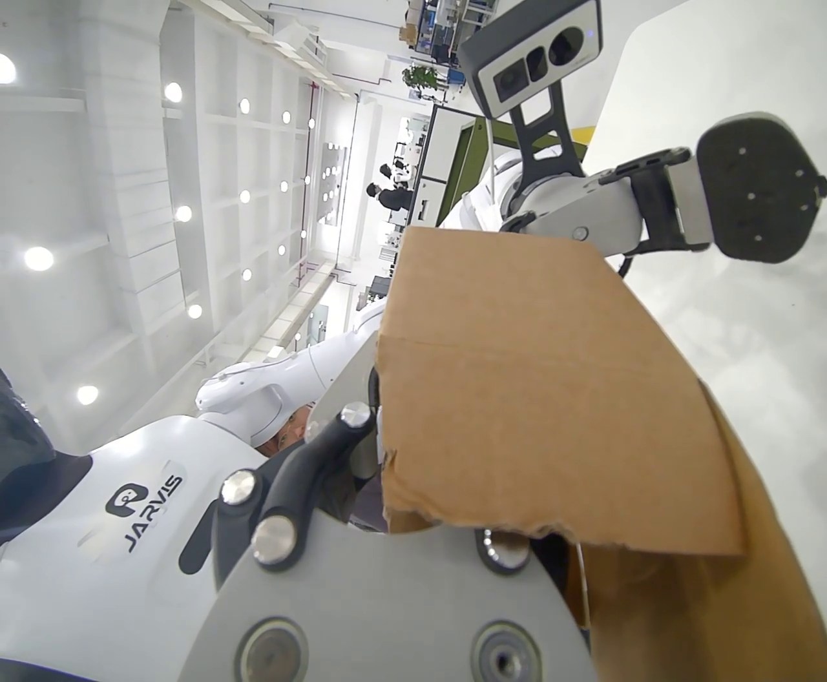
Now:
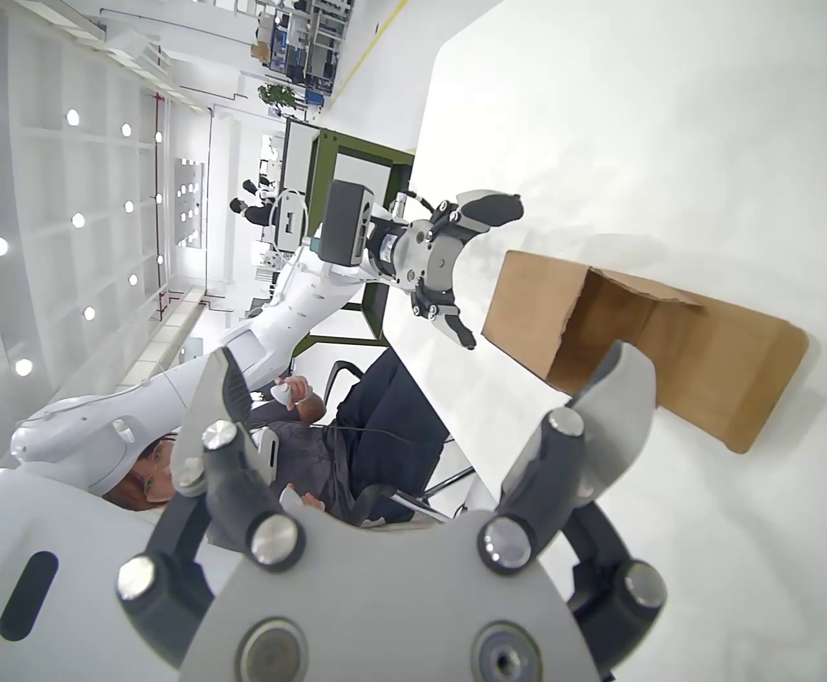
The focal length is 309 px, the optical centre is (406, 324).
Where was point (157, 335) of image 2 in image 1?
[295, 299]
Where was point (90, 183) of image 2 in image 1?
[256, 164]
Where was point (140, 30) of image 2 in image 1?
[302, 22]
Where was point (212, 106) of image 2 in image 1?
[359, 91]
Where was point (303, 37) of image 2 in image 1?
[451, 15]
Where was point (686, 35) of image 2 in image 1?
out of view
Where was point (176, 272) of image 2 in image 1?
[315, 246]
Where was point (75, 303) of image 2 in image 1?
[238, 265]
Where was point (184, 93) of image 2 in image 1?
[335, 81]
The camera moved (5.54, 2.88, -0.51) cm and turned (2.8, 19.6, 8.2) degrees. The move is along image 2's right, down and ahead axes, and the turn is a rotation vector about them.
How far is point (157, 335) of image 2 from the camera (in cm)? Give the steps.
In image 1: (295, 299)
Lens distortion: too large to triangulate
Depth ~ 574.6 cm
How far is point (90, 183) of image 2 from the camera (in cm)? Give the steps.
In image 1: (256, 164)
Lens distortion: too large to triangulate
Depth ~ 448.8 cm
